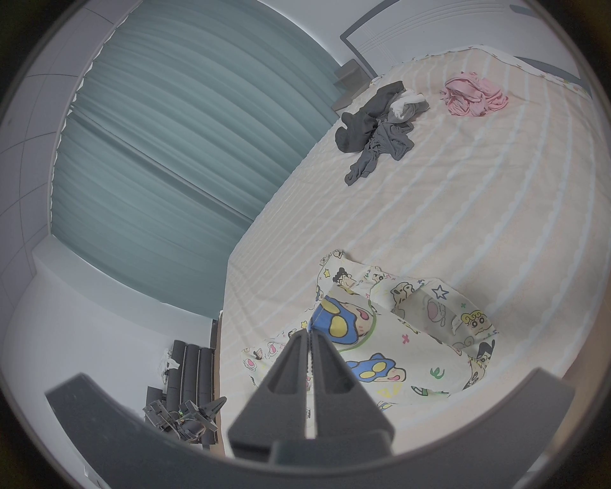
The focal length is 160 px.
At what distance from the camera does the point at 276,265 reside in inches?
26.92

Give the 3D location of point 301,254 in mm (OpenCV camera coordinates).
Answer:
(-13, 36, 584)

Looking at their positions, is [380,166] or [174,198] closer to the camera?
[380,166]

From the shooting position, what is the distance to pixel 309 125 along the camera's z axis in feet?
4.194

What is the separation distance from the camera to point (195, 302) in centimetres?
197.4

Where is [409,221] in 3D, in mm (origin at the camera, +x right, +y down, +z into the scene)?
(230, -51, 324)

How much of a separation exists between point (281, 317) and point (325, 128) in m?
1.575

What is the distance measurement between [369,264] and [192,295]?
7.728 ft

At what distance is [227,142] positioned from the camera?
1.165 m

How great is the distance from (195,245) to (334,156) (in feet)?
5.311

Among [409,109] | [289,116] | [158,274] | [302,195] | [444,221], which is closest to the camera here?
[444,221]

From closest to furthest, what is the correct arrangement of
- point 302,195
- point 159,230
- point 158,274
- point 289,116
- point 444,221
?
1. point 444,221
2. point 302,195
3. point 289,116
4. point 159,230
5. point 158,274

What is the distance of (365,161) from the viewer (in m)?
0.501

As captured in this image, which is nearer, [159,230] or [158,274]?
[159,230]

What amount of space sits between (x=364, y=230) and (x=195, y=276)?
207.3 cm

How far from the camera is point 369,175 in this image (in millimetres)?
499

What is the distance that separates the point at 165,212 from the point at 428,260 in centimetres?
190.7

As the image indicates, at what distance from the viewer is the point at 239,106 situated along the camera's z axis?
103.1cm

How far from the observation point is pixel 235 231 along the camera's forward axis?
1.613m

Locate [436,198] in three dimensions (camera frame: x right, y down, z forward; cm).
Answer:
(28.4, -10.1, 29.2)

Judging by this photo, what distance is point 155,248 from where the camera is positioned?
1.407 metres

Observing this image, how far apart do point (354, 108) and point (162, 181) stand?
5.369 ft

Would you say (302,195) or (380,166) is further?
(302,195)
